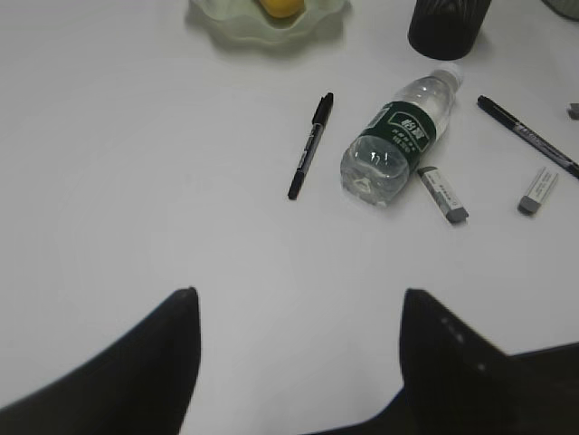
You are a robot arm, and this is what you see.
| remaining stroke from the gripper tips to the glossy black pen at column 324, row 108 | 37 centimeters |
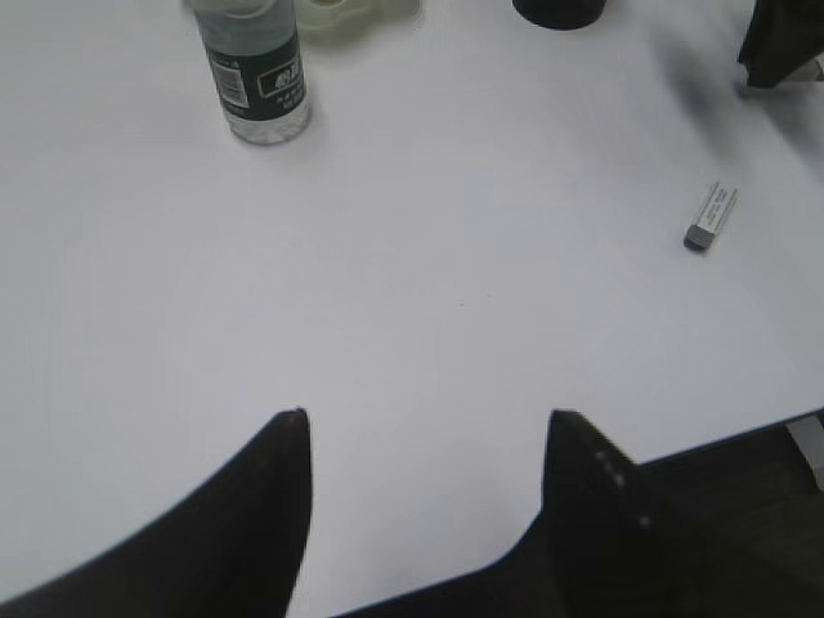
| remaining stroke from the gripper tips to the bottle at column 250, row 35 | 29 centimeters |
